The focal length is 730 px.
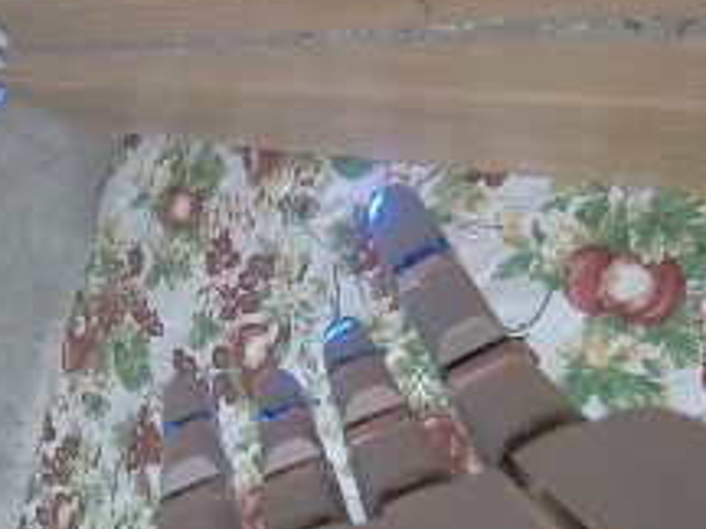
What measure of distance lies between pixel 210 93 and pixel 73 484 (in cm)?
58.0

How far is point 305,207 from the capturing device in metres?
0.857

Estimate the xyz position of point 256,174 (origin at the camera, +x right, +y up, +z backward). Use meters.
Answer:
(-0.124, 0.099, -0.916)

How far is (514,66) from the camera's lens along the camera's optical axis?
502mm

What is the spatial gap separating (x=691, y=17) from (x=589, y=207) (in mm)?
293

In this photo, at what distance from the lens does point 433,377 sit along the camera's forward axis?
71.0 centimetres

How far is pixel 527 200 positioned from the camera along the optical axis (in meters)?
0.708

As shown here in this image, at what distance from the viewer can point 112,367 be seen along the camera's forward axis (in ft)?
3.285

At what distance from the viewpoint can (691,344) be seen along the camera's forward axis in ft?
1.977

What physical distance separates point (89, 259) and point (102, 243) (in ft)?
0.118

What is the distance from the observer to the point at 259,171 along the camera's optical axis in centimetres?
91.4

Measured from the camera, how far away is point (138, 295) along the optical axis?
1.003 meters

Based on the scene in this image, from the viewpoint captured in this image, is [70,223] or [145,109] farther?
[70,223]

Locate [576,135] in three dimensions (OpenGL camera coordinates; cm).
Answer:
(16.4, 8.5, -58.2)

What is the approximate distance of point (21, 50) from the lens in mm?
804

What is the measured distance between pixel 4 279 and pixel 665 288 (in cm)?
85.9

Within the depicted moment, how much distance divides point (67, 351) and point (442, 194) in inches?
25.03

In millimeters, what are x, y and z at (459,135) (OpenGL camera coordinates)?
(87, 99, -659)

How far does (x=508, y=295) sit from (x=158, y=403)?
1.585ft
